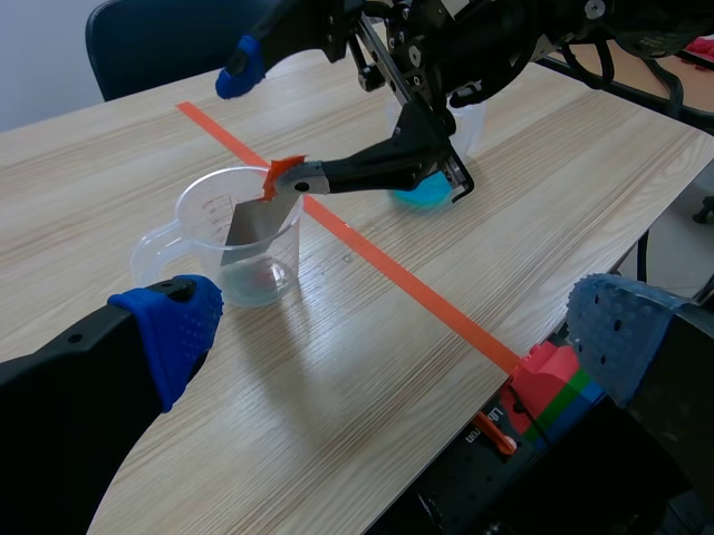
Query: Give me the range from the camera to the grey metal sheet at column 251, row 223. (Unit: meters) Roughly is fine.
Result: approx. 0.30m
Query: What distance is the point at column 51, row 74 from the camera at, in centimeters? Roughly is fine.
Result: approx. 105cm
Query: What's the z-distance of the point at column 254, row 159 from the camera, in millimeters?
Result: approx. 516mm
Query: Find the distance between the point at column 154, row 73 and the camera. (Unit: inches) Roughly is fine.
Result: approx. 26in
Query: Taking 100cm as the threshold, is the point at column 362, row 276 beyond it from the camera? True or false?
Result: false
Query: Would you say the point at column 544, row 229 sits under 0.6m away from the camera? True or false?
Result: true
